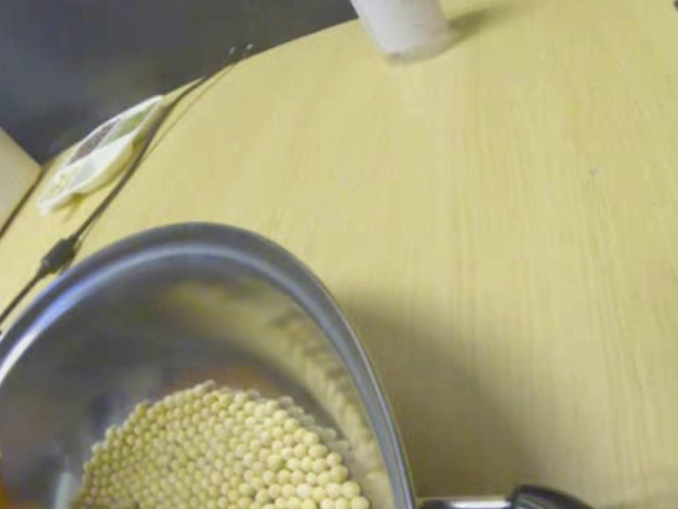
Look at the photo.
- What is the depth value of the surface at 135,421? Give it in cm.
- 24.6 centimeters
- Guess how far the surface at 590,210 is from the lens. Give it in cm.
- 22.0 centimeters
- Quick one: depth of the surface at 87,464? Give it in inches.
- 9.7 inches
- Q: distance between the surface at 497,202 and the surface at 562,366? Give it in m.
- 0.105 meters
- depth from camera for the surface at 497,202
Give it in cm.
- 24.9 centimeters
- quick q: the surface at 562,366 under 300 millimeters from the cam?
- yes
